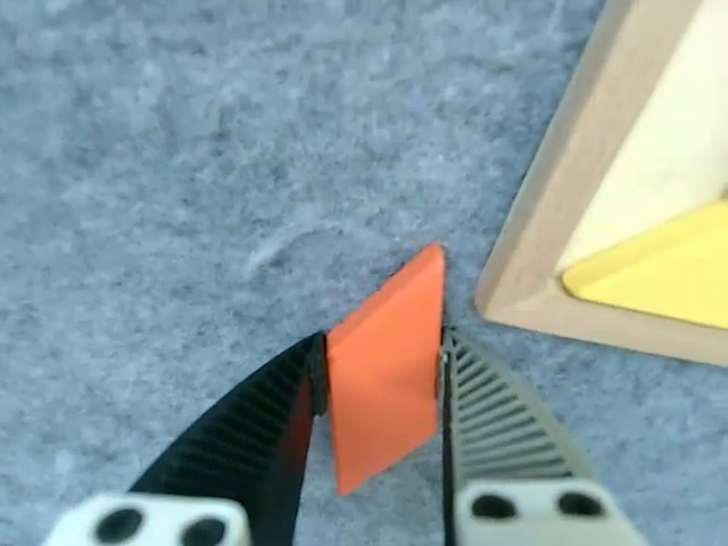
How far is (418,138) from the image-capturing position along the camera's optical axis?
9.4 centimetres

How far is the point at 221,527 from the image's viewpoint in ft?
0.238

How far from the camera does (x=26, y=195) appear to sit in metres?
0.100

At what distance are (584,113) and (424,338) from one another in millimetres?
56

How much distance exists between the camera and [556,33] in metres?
0.084

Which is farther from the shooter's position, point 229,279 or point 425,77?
point 229,279

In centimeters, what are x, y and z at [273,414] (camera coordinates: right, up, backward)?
(-1.7, -2.8, -10.1)

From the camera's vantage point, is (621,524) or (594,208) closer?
(621,524)

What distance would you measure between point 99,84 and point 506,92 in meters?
0.070

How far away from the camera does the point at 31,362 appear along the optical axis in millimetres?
122

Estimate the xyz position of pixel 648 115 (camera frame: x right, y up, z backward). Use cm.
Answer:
(5.1, 2.8, -9.1)

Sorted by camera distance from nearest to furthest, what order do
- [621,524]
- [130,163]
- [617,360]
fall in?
1. [621,524]
2. [130,163]
3. [617,360]

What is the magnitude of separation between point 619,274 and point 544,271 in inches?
0.61

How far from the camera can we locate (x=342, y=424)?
13.0cm

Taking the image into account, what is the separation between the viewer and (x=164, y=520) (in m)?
0.071

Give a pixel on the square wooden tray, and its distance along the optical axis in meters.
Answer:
[569, 171], 0.096 meters

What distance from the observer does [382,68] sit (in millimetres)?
87

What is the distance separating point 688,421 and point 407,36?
119 mm
